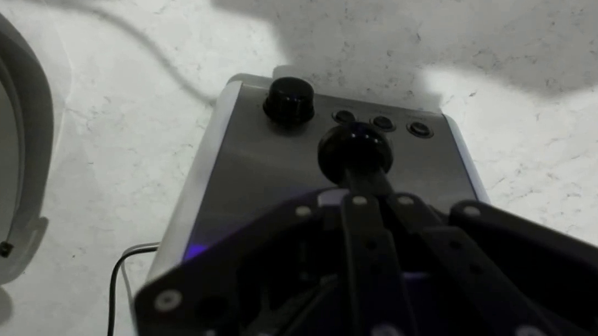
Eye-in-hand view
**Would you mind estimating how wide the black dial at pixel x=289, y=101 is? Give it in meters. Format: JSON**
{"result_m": 0.028}

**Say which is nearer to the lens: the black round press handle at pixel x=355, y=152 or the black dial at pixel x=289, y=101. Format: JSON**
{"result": "black round press handle"}

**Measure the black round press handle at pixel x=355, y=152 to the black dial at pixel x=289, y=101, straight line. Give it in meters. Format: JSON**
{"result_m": 0.064}

